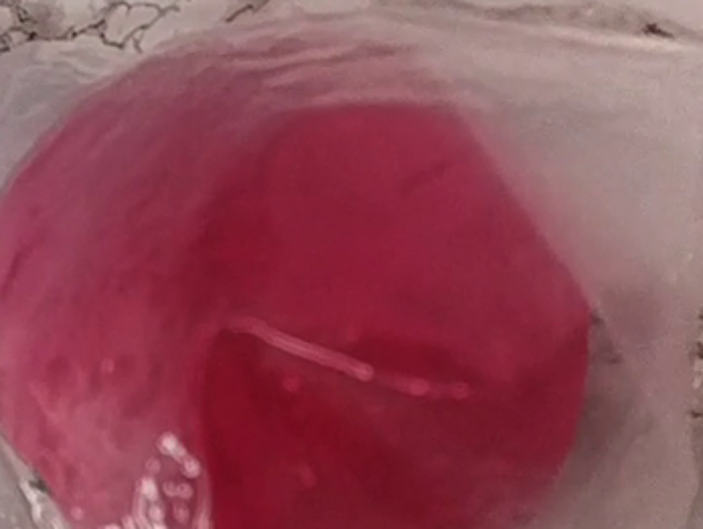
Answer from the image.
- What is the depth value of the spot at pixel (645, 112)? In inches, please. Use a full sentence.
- In camera coordinates, the spot at pixel (645, 112) has a depth of 4.4 in.
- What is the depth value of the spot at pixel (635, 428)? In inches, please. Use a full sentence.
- In camera coordinates, the spot at pixel (635, 428) has a depth of 4.1 in.
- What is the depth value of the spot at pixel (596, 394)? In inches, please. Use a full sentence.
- In camera coordinates, the spot at pixel (596, 394) has a depth of 4.2 in.
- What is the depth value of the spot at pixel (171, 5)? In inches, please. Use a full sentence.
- In camera coordinates, the spot at pixel (171, 5) has a depth of 7.0 in.
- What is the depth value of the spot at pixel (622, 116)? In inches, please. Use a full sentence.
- In camera coordinates, the spot at pixel (622, 116) has a depth of 4.4 in.
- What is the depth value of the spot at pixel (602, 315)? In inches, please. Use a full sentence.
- In camera coordinates, the spot at pixel (602, 315) has a depth of 4.3 in.
